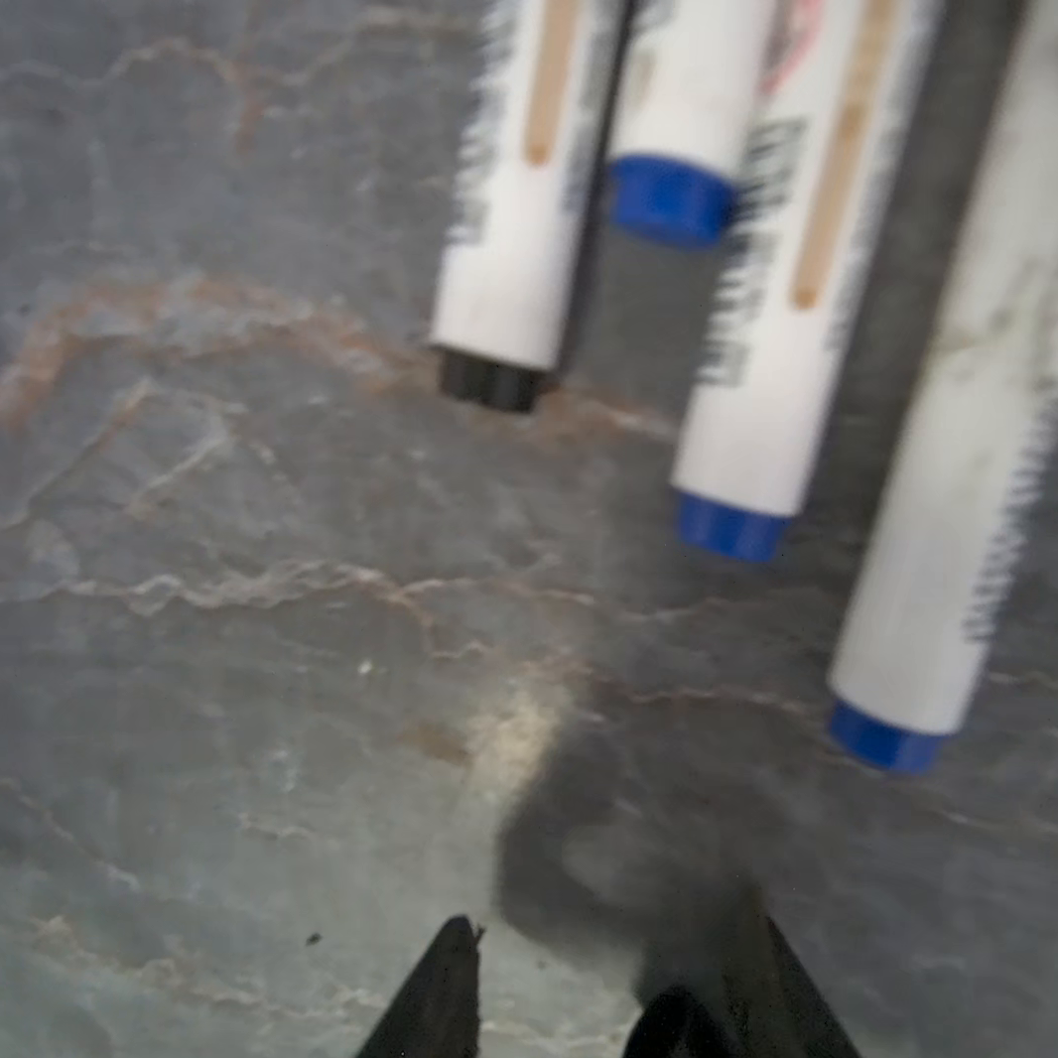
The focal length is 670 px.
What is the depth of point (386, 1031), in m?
0.068
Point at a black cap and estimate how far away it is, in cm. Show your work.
Location: (504, 386)
Edges: (440, 370), (537, 394)
Apparent span = sqrt((537 - 440)**2 + (394 - 370)**2) = 100 px
True span ~ 1.1 cm
Distance = focal length * true span / apparent span = 670 * 1.1 / 100 = 7.4 cm
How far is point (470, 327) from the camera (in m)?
0.072
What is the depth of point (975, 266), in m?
0.065
